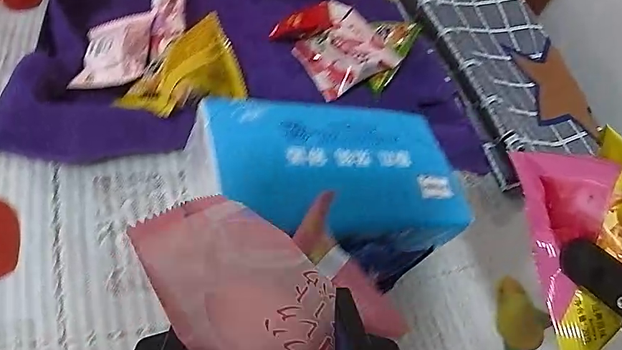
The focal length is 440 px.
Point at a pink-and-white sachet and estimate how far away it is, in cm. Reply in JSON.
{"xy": [123, 42], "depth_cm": 27.7}
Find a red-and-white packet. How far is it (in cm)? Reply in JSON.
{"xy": [345, 49], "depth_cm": 35.3}
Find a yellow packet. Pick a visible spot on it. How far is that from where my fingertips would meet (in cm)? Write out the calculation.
Where the fingertips would meet: pixel (264, 303), depth ≈ 13.1 cm
Yellow packet: pixel (195, 71), depth ≈ 25.1 cm
Ahead = object depth - fingertip depth = 25.1 - 13.1 = 12.0 cm
Right of the fingertips ≈ -4.1 cm
Down from the fingertips ≈ -10.4 cm
Total distance = sqrt(ahead^2 + right^2 + down^2) = sqrt(12.0^2 + (-4.1)^2 + (-10.4)^2) = 16.4 cm
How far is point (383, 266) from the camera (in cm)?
22.5
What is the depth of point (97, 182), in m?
0.248
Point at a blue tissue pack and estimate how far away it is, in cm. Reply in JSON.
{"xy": [331, 164], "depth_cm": 22.7}
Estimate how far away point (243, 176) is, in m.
0.209
